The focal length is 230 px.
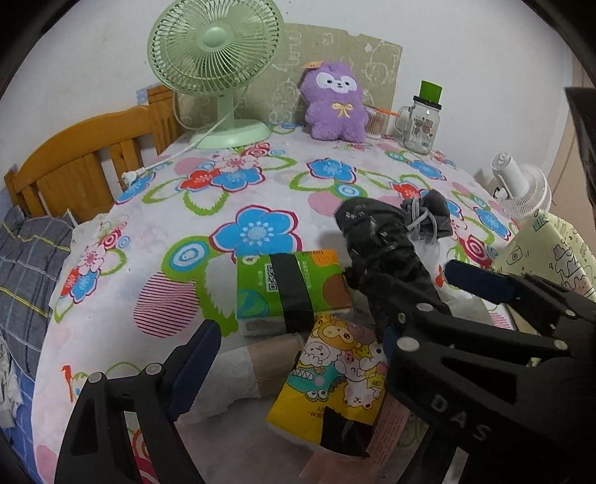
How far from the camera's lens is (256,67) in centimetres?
26.9

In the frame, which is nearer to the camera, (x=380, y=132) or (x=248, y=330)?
(x=248, y=330)

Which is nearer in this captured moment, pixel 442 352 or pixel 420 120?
pixel 442 352

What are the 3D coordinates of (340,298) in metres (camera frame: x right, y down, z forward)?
(0.025, 0.024, 0.141)

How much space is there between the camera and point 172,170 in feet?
0.996

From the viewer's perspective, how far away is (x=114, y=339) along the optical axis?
12.3cm

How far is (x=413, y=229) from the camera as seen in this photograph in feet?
0.680

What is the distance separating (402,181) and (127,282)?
386 millimetres

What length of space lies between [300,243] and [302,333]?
3.51 inches

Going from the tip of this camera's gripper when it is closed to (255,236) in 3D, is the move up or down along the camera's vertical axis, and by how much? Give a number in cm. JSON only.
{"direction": "up", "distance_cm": 5.7}

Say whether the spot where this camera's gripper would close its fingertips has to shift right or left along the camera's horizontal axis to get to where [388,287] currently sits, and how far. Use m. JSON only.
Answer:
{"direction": "right", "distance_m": 0.044}

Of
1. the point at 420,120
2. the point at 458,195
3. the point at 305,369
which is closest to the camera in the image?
the point at 305,369

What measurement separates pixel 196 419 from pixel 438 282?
0.220 m

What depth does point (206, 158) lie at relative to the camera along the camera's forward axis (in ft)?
1.099

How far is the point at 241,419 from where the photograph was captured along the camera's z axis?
0.345ft

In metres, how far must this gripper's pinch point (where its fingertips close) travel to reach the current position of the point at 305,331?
0.019

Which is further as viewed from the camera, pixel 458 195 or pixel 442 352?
pixel 458 195

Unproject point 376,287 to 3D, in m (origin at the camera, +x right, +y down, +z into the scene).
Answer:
(0.041, 0.015, 0.119)

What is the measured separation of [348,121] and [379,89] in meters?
0.211

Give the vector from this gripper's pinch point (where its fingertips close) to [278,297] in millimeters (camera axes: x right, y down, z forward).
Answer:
(-13, -12, 7)

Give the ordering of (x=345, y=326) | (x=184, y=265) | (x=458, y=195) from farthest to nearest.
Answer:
(x=458, y=195) > (x=184, y=265) > (x=345, y=326)

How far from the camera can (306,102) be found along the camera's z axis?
420mm

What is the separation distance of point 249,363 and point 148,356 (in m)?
0.077

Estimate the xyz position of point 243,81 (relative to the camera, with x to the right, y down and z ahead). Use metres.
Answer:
(-0.094, -0.294, 0.284)

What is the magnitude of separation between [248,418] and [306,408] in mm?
46

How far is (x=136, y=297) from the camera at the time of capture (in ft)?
0.498

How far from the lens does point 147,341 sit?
129mm
